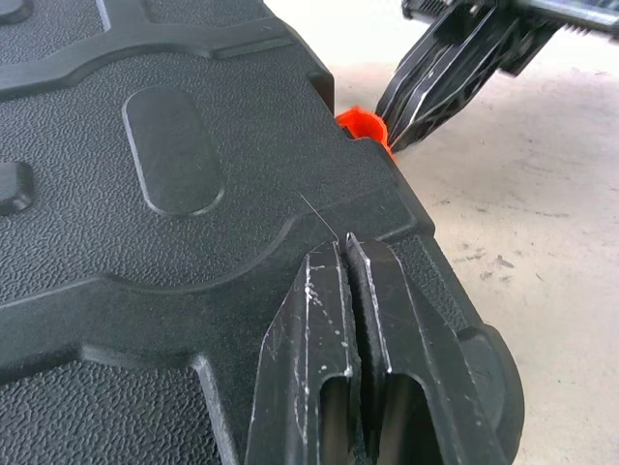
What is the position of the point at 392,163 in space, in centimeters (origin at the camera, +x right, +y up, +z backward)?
(3.1, 2.6, -14.1)

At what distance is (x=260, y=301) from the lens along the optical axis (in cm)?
9.8

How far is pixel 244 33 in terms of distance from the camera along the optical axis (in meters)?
0.146

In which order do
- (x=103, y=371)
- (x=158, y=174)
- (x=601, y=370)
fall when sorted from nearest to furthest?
(x=103, y=371) → (x=158, y=174) → (x=601, y=370)

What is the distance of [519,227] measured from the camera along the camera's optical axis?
0.186 metres

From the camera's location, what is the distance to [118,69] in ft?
0.481

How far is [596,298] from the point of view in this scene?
0.167 metres

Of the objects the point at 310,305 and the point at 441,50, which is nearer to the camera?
the point at 310,305

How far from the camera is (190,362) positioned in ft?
0.290

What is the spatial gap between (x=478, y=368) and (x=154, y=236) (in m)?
0.103

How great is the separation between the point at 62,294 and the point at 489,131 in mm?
224

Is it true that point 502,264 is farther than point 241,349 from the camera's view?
Yes

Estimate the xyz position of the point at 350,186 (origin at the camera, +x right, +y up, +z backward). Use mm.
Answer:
(14, 16, -127)

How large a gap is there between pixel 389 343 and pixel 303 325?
0.014m

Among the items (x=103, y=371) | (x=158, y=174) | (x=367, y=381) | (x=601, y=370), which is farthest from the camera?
(x=601, y=370)

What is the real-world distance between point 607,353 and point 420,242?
3.99 inches

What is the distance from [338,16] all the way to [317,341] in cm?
26.7

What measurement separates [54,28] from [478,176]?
205 millimetres

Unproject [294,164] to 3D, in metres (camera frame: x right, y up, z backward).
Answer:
(-0.005, 0.024, -0.132)

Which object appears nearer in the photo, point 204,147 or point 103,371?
point 103,371

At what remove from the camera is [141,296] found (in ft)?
0.314

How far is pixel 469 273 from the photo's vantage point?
16.9 centimetres

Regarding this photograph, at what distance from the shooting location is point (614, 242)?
7.26 inches
